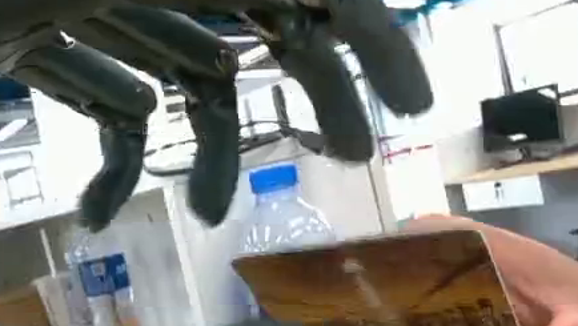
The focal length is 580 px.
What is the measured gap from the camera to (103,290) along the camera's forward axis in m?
0.782

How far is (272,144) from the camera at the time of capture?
419 mm

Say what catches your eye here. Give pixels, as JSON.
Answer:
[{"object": "brown printed card", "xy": [405, 324]}]

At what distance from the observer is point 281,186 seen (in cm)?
36.7

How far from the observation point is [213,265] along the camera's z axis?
0.388m
